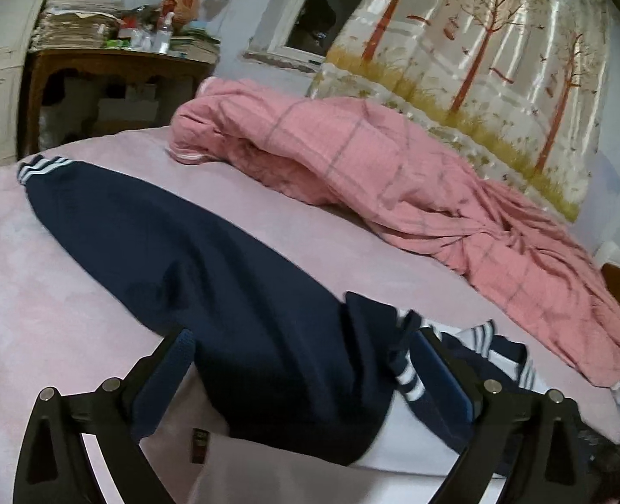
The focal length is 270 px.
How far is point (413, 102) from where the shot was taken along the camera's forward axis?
907 mm

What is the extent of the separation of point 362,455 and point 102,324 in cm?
21.5

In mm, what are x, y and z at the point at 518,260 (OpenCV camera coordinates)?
(495, 18, 486)

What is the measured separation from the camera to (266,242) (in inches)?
13.16

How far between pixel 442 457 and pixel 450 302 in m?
0.288

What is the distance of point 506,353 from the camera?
0.328 m

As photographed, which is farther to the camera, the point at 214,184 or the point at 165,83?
the point at 165,83

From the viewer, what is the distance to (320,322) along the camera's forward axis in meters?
0.232

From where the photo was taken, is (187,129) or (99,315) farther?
(187,129)

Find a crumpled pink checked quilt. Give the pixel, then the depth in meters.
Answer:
(387, 179), 0.451 meters

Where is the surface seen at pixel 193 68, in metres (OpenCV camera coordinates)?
(-0.530, -0.854, 0.928)

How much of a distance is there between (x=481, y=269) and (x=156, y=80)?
1.544m

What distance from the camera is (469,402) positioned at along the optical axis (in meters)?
0.059

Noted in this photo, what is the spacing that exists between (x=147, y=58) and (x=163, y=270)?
1002 millimetres

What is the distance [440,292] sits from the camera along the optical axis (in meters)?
0.416

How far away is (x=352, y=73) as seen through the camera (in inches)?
33.77

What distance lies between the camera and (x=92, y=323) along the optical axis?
146 mm

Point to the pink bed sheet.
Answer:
(20,310)

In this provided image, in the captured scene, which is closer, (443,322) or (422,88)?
(443,322)
